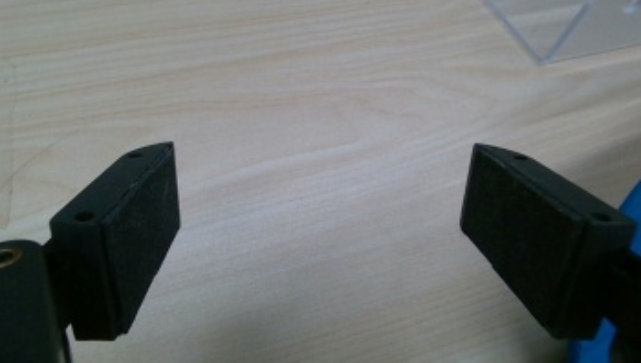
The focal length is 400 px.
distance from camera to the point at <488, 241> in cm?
10.0
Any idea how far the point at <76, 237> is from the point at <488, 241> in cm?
9.0
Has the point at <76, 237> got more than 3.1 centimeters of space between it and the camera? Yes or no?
Yes
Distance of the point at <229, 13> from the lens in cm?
20.4
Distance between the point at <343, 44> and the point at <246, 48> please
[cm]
4.9
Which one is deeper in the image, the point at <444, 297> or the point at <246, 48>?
point at <246, 48>
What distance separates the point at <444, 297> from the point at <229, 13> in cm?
16.9
